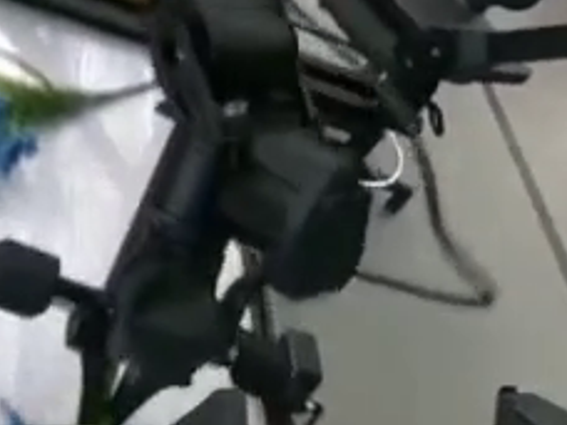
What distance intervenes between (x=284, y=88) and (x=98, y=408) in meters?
0.219

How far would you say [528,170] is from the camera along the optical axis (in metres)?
3.345

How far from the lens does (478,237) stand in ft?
9.144

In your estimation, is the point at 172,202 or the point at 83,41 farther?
the point at 83,41

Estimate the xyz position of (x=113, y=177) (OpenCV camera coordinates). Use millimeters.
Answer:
(-153, -30, 736)

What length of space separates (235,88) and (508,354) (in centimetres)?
217.9

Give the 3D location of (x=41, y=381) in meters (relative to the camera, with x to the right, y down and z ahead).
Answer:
(-0.169, 0.119, 0.558)

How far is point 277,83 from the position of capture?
43.6 cm

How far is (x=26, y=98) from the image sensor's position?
72.5 cm

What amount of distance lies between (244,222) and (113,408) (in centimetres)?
15.5

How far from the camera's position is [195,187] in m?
0.422

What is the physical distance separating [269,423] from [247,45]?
32.5 cm

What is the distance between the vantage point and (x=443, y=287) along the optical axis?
247.8cm

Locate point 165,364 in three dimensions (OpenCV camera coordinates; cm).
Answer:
(-6.2, 8.0, 42.1)

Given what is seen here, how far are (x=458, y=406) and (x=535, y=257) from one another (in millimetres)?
946

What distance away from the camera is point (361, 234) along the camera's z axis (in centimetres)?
40.9

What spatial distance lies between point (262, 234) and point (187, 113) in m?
0.077

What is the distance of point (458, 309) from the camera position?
2448mm

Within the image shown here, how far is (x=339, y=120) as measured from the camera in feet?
3.350
